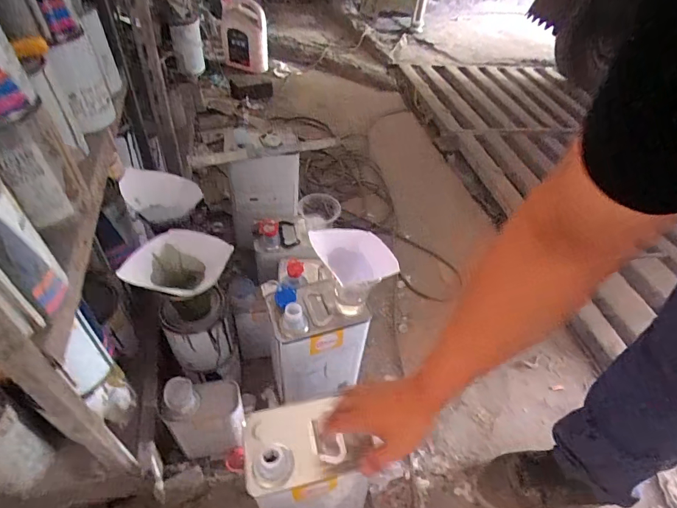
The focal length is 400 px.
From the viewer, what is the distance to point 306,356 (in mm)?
688

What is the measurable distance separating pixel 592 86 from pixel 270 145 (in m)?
2.12

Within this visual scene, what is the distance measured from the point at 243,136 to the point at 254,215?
0.20m

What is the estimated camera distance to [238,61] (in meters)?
2.04

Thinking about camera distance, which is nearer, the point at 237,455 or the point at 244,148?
the point at 237,455

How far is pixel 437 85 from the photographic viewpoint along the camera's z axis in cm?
221.6

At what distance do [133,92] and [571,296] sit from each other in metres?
0.92

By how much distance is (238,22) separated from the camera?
190.8cm

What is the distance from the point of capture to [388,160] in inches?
64.85

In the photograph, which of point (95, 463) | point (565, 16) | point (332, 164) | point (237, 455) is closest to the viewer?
point (95, 463)

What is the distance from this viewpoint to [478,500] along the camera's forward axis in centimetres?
70.5

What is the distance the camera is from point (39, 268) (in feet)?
1.21

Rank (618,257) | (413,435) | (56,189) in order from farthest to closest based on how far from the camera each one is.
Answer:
(56,189) > (413,435) > (618,257)

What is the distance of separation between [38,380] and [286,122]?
1443 millimetres

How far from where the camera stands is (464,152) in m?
1.58

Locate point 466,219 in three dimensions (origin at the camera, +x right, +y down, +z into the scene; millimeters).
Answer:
(594, -159, 1833)

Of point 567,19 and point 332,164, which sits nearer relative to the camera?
point 332,164

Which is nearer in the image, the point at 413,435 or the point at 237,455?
the point at 413,435

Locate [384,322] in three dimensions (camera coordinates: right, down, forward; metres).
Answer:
(0.114, 0.167, 0.974)

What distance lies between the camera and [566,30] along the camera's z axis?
1965mm

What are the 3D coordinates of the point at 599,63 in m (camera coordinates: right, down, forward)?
(1.431, -1.039, 2.134)

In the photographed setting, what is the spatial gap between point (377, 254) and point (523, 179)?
4.147 ft

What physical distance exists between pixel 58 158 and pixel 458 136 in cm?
160.9
